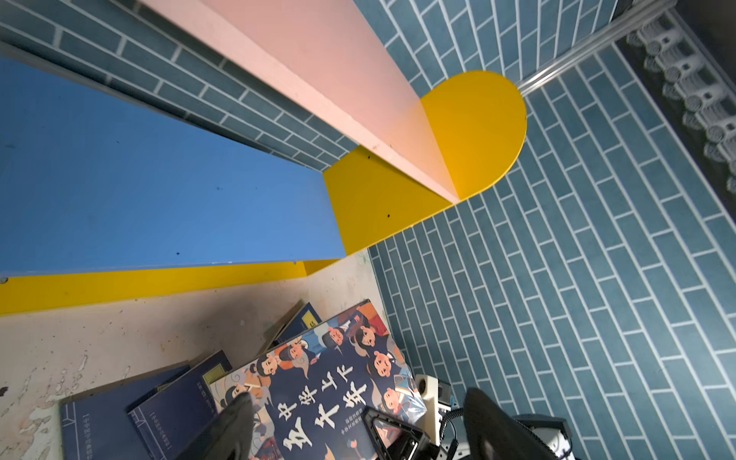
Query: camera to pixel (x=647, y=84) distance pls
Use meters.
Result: 0.674 m, roughly.
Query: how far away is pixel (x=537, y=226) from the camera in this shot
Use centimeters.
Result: Looks like 74.9 cm.
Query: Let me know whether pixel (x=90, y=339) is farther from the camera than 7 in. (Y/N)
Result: Y
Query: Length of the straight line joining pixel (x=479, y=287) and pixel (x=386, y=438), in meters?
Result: I get 0.610 m.
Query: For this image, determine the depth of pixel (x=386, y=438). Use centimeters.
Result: That's 29.5 cm.
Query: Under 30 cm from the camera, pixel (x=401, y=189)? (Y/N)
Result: N
